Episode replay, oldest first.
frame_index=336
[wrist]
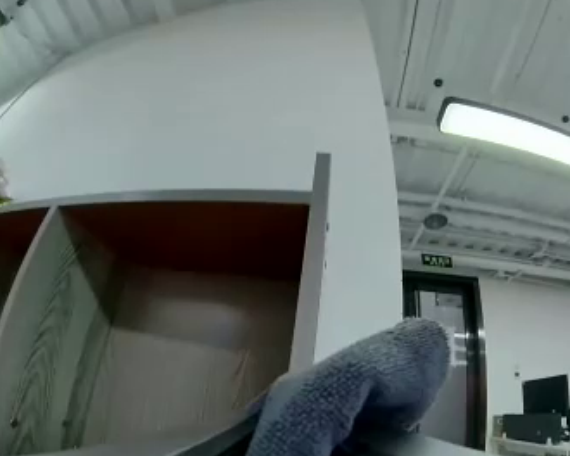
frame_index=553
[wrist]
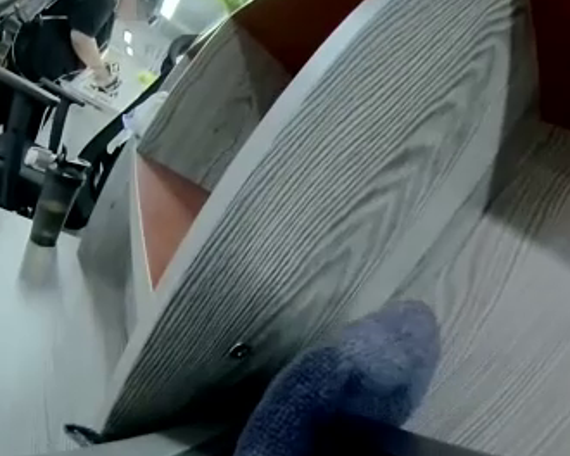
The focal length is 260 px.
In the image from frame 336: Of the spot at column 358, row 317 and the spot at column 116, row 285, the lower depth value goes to the spot at column 358, row 317.
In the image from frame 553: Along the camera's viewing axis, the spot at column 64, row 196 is 48 cm out.
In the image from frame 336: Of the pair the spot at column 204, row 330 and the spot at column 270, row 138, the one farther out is the spot at column 270, row 138.
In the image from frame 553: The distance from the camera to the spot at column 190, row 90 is 30 cm.
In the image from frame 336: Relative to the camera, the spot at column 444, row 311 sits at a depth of 269 cm.
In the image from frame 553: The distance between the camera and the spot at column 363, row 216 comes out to 9 cm.
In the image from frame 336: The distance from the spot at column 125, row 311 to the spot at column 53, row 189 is 40 cm.
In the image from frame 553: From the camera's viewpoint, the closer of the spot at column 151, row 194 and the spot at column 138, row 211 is the spot at column 138, row 211.
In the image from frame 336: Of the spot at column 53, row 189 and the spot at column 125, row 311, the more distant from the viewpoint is the spot at column 53, row 189.
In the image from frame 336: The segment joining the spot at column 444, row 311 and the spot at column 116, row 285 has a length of 332 cm.
